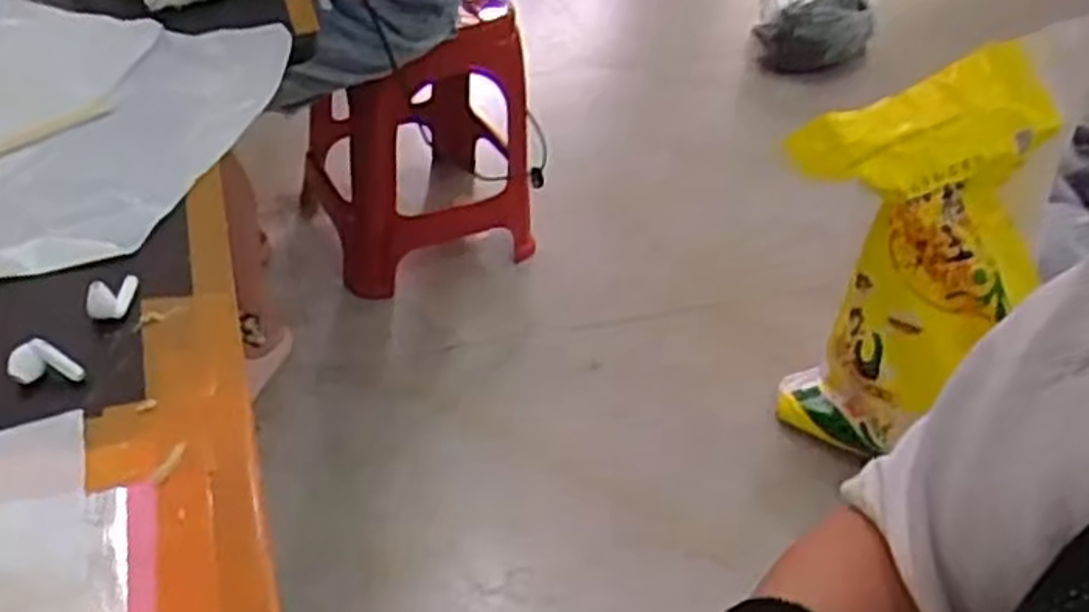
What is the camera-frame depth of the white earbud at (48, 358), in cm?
42.6
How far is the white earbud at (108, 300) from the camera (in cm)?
46.1
